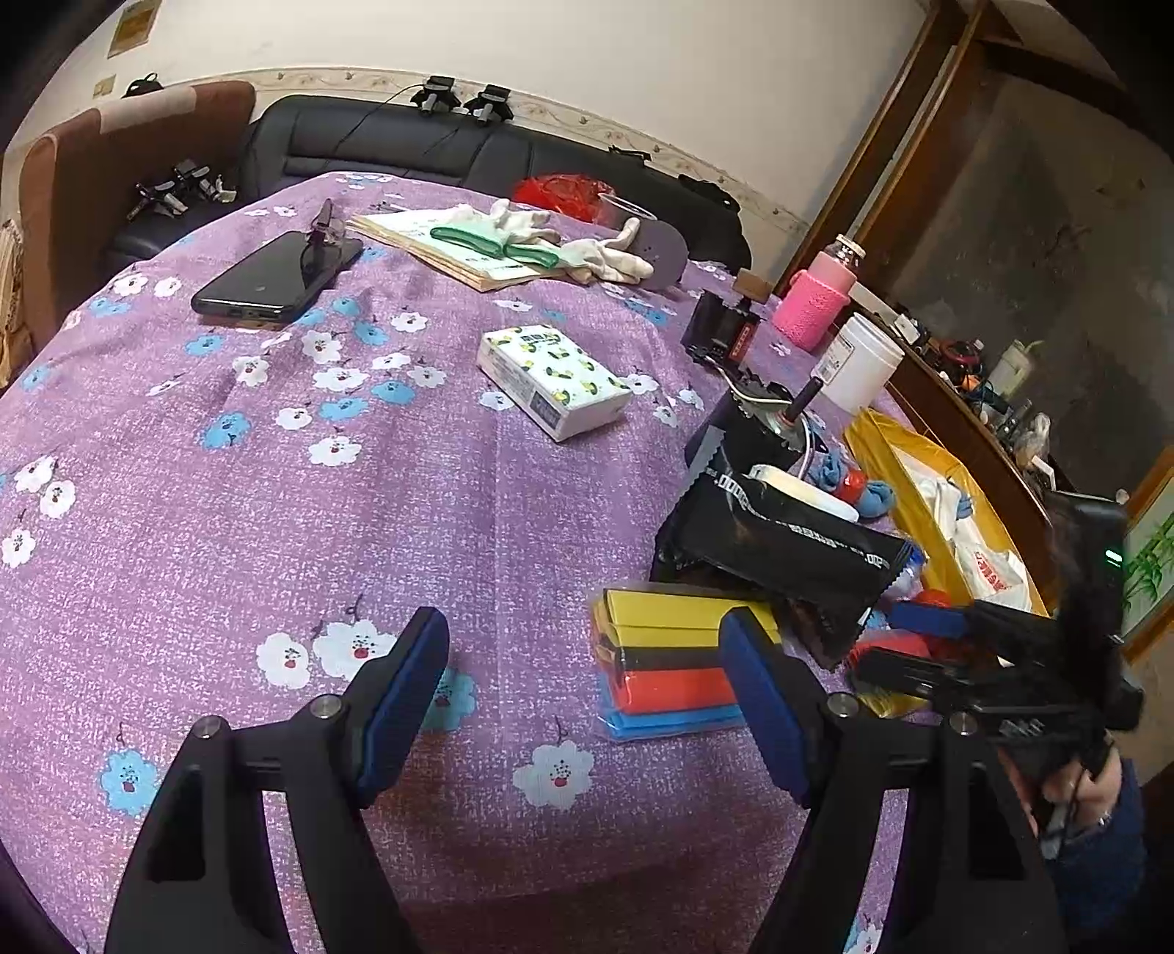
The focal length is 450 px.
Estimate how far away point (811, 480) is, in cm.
30.9
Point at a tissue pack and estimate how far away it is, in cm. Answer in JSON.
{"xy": [551, 382], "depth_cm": 21.8}
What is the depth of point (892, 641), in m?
0.22
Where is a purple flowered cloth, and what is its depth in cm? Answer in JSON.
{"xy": [294, 478], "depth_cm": 15.0}
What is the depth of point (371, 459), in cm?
17.1
